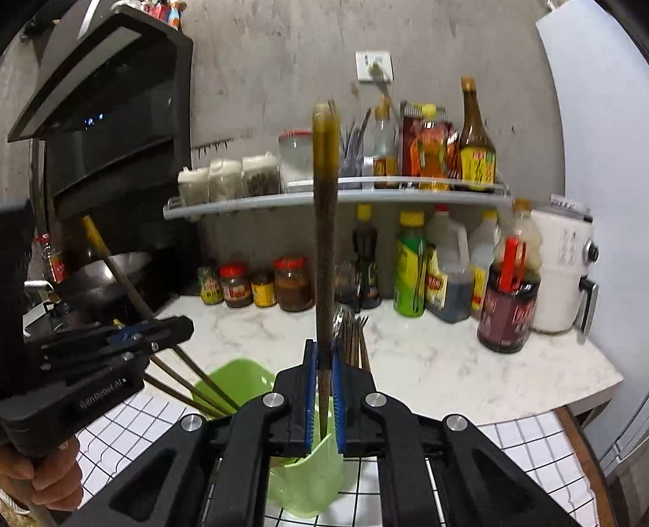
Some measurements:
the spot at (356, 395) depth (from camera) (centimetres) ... 8.0
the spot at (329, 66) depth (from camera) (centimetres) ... 53.1
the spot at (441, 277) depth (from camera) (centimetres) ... 55.2
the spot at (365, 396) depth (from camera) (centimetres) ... 7.6
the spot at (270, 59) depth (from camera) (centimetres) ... 53.7
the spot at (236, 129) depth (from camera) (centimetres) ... 61.4
